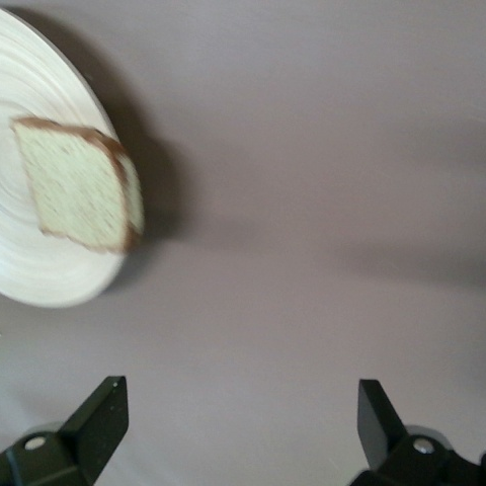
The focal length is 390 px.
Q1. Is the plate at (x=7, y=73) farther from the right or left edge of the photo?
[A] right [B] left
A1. A

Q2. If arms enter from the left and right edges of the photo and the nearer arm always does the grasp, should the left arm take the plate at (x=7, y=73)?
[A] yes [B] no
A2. A

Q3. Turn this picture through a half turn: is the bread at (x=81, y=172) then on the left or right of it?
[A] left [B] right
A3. B

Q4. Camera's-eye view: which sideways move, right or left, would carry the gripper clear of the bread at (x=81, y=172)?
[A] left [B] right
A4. B

